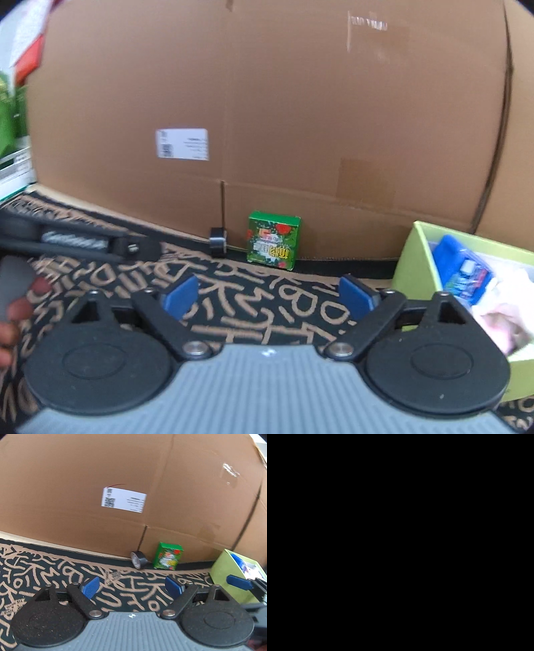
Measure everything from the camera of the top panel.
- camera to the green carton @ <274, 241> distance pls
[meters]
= 0.302
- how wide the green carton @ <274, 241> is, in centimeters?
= 6.3
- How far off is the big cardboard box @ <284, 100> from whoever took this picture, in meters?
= 0.245
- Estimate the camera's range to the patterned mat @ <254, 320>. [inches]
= 9.9
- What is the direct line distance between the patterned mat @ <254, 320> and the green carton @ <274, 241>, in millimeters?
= 100
